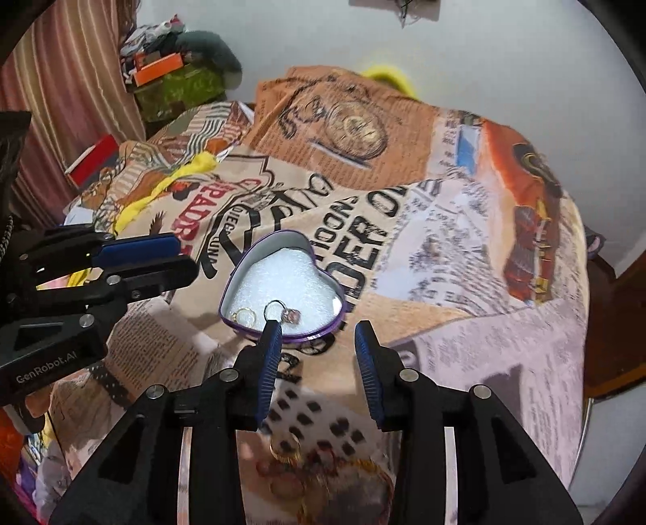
Question: Is distance camera to the point at (421, 87) smaller than 500 millimeters?
Answer: no

Question: Compared to the point at (481, 211), how much farther from the lens is the point at (323, 182)?
Answer: About 117 millimeters further away.

Question: What is the distance between the camera and the point at (525, 269)?
Answer: The point at (525, 269) sits about 255 millimeters away.

